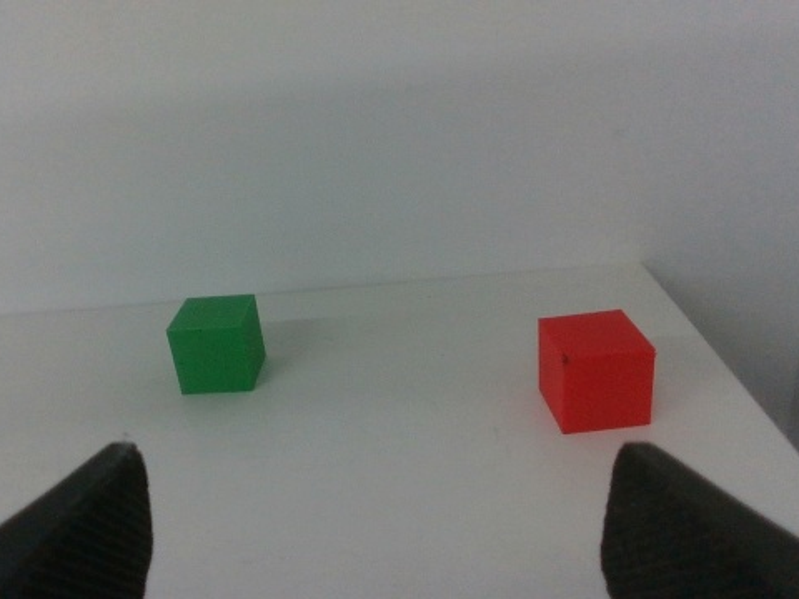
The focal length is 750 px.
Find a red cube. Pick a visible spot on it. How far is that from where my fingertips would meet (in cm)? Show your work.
Where the fingertips would meet: at (373, 506), depth ≈ 11.9 cm
Red cube: at (595, 350), depth ≈ 41.5 cm
Forward = object depth - fingertip depth = 41.5 - 11.9 = 29.6 cm
Right of the fingertips ≈ 14.0 cm
Down from the fingertips ≈ -0.6 cm
Distance = √(forward² + right² + down²) = √(29.6² + 14.0² + (-0.6)²) = 32.7 cm
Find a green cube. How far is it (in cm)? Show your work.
Pixel: (213, 330)
Edges: (212, 297), (219, 391)
Apparent span = √((219 - 212)² + (391 - 297)²) = 94 px
Actual span ≈ 6.8 cm
Distance from the camera = focal length × actual span / apparent span = 750 × 6.8 / 94 = 54.3 cm
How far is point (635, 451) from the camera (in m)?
0.112
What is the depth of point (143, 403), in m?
0.518
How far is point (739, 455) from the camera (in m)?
0.398
